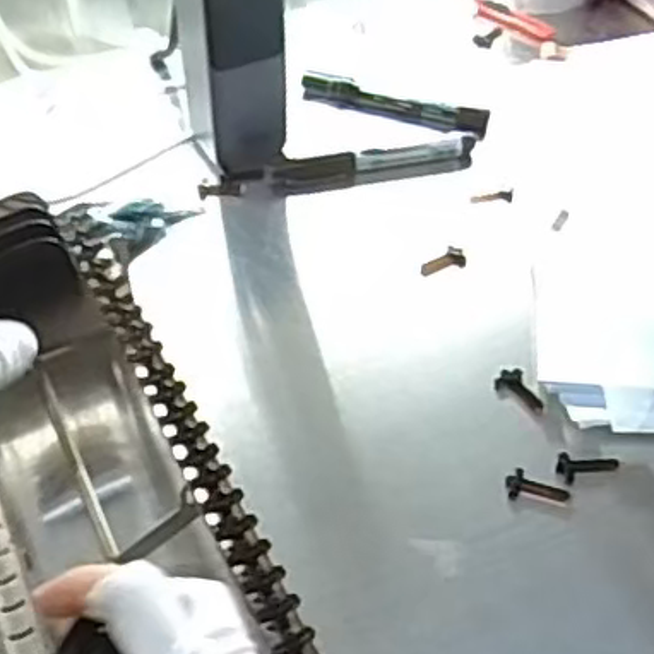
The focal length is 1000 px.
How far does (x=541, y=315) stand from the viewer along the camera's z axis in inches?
23.85

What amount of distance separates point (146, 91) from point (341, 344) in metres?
0.238

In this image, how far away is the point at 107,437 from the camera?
526 millimetres

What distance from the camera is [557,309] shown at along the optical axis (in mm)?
599

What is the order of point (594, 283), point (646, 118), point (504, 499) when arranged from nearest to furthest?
point (504, 499)
point (594, 283)
point (646, 118)

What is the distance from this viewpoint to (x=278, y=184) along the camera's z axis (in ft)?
2.153

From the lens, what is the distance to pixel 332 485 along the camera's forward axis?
0.737 m

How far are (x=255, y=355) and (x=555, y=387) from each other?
0.286m

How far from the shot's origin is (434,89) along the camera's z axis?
0.718m

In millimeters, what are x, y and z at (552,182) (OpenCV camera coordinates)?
(143, -92, 639)

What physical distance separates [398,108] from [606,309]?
221 millimetres

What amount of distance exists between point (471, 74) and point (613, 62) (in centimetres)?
9.9

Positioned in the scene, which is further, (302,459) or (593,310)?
(302,459)

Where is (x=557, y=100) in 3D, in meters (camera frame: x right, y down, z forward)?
(0.159, -0.157, 0.696)

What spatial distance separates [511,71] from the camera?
729 millimetres

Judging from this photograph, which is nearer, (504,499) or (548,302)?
(504,499)

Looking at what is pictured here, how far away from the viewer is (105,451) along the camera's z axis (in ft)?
1.720

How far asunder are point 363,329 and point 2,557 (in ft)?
1.214

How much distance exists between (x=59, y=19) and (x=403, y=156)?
30.9cm

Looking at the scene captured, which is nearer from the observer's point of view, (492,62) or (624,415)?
(624,415)

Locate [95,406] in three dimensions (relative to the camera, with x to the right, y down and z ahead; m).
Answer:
(-0.123, 0.042, 0.530)

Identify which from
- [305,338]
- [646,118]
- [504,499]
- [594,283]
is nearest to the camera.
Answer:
[504,499]

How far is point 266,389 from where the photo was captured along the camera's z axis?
74.6 centimetres
